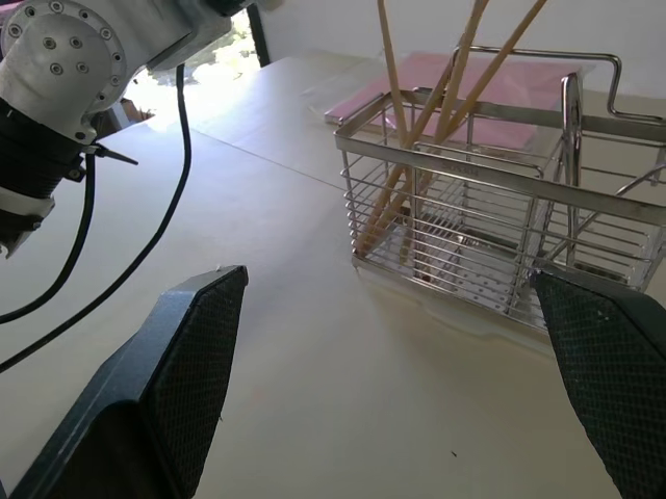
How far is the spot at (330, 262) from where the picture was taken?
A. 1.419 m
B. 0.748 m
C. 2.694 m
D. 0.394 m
D
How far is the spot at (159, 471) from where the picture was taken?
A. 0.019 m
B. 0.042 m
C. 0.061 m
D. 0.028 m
C
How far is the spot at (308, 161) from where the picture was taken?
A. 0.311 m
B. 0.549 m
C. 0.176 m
B
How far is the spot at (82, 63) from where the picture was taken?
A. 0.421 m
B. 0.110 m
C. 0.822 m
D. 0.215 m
D
